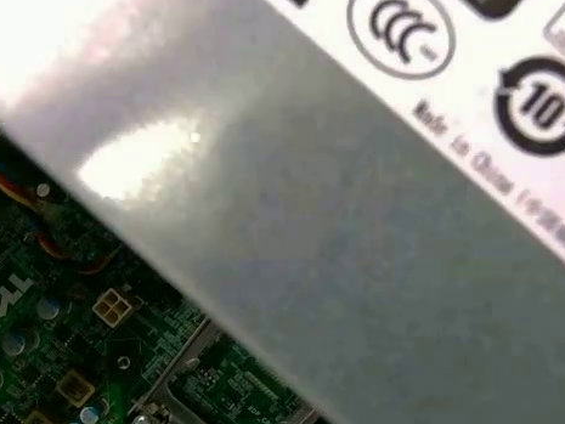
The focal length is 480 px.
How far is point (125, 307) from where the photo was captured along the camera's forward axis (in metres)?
0.167

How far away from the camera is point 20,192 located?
10.3cm

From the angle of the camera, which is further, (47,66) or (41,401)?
(41,401)

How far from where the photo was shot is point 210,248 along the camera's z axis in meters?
0.032

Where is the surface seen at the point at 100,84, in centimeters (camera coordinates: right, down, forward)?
(-1.2, -0.9, 3.3)

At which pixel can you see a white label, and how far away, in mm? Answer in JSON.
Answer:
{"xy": [480, 124], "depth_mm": 33}

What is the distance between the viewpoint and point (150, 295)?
0.560 feet

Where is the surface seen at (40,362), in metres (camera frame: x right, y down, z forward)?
(-0.086, 0.054, 0.170)

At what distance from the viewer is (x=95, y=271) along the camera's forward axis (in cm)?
17.0

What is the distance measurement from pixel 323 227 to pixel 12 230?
0.568ft

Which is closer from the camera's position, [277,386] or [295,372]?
[295,372]

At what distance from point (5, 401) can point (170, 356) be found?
0.061 metres

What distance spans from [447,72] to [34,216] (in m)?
0.100

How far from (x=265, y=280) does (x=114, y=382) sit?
160 millimetres

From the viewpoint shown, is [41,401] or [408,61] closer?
[408,61]

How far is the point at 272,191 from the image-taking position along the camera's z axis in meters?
0.033

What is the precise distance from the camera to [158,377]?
17.0cm

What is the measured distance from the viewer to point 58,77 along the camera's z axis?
33 millimetres
